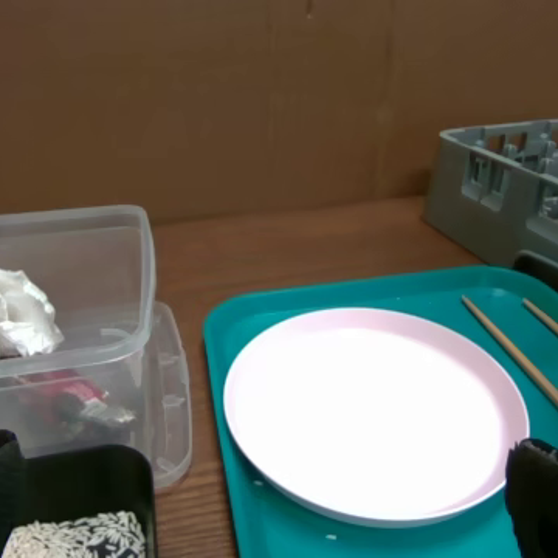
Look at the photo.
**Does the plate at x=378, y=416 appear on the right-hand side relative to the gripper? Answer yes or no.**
Yes

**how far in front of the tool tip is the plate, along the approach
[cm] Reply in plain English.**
The axial distance from the jaws to the plate is 18.3 cm.

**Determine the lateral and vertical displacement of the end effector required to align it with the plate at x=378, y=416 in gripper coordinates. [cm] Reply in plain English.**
To line the gripper up with the plate at x=378, y=416 in its own frame, it should move 7.1 cm to the right and 14.9 cm down.

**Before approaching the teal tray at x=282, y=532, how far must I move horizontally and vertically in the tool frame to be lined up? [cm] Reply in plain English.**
To line the gripper up with the teal tray at x=282, y=532 in its own frame, it should move 0.8 cm to the right and 16.0 cm down.

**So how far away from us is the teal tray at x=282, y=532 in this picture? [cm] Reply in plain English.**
Along the camera's viewing axis, the teal tray is 26.0 cm out.

